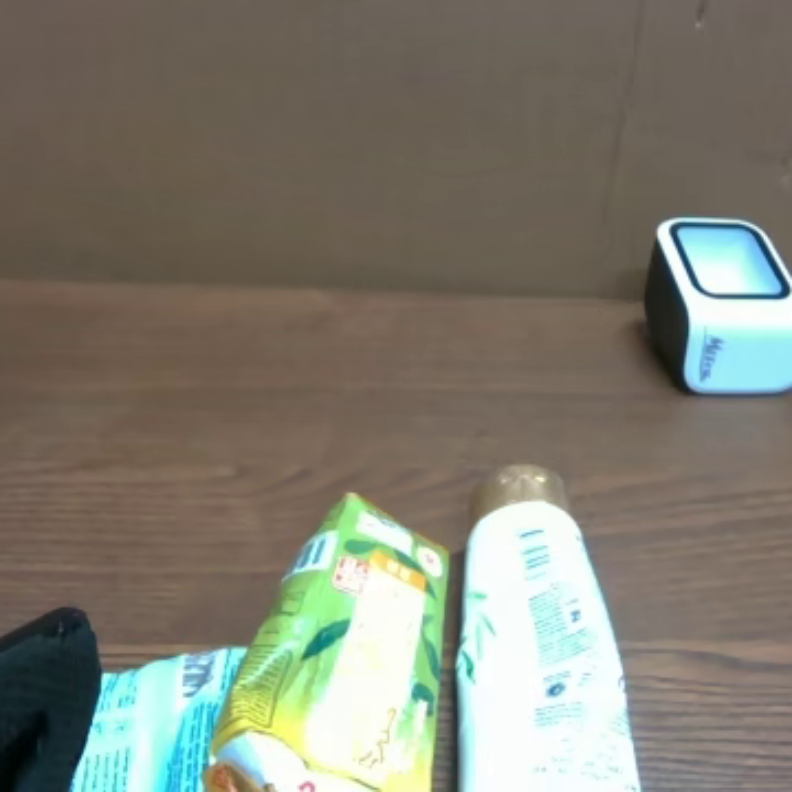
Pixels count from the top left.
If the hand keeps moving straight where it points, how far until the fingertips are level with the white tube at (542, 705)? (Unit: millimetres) Moving straight along its axis, the tool tip reaches the level of the white tube at (542, 705) after 97 mm.
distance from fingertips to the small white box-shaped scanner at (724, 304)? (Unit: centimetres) Measured at the fingertips, my distance to the small white box-shaped scanner at (724, 304) is 43.4 cm.
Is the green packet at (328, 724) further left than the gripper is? yep
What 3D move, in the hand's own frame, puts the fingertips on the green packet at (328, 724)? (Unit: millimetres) In gripper coordinates, the offset from the fingertips to the green packet at (328, 724) is 40 mm left, 117 mm down and 84 mm forward.
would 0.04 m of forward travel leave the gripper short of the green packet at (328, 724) yep
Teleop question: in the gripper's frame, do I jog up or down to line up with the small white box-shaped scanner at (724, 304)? In the tool frame, the vertical direction toward the small white box-shaped scanner at (724, 304) is down.
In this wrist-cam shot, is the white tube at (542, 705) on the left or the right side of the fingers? To line up with the white tube at (542, 705), the gripper must shift right.
